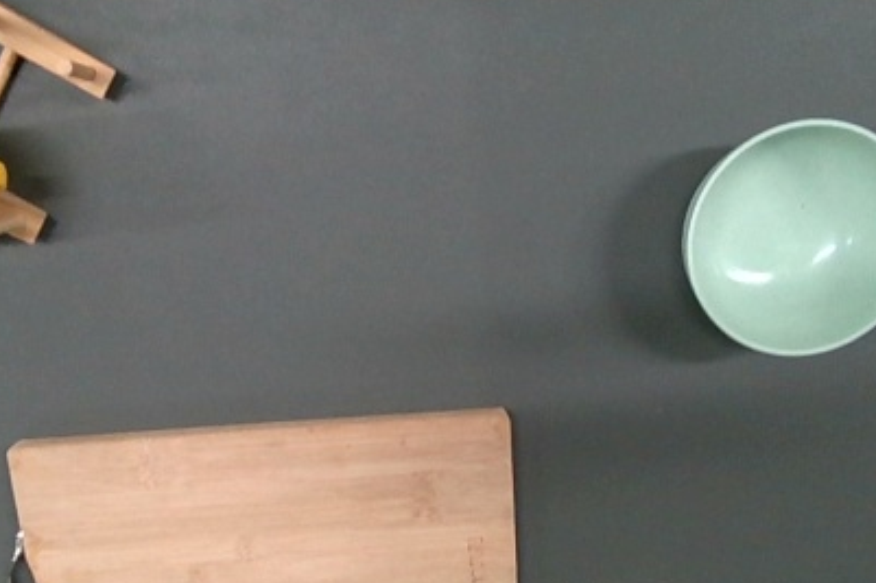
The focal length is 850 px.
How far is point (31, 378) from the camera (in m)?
0.56
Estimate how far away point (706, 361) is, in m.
0.55
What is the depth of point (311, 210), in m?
0.53
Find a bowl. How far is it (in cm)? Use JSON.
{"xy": [807, 219], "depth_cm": 51.6}
